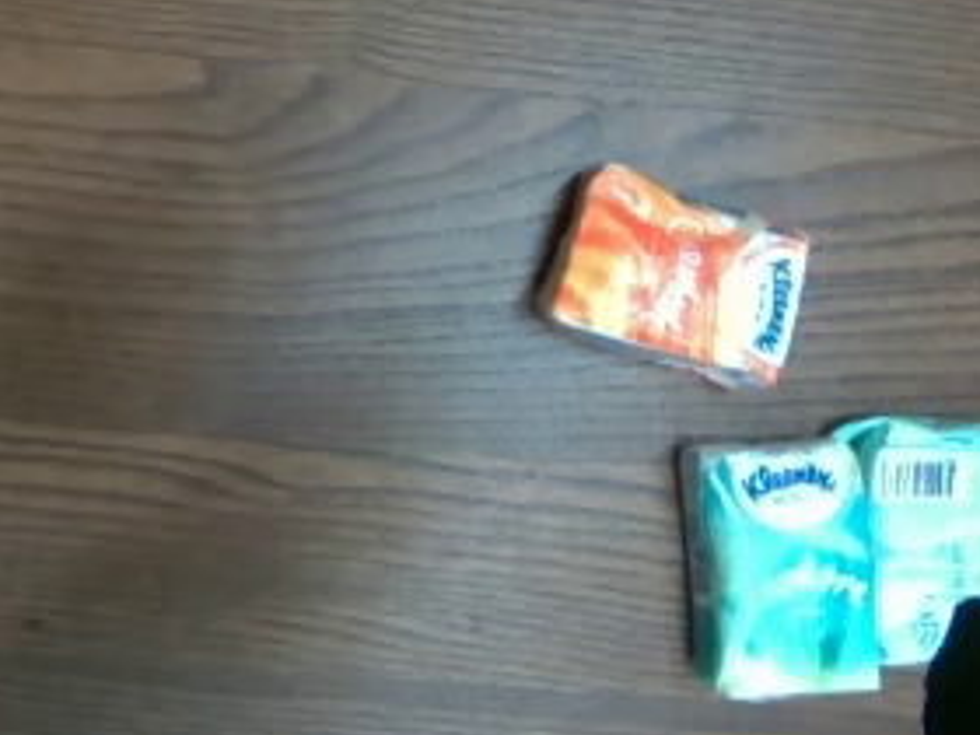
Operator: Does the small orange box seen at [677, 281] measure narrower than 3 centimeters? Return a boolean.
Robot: false
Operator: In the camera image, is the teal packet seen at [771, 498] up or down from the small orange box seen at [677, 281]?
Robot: down
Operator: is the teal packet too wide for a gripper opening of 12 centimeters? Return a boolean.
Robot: false
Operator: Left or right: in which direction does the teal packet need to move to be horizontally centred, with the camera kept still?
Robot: left
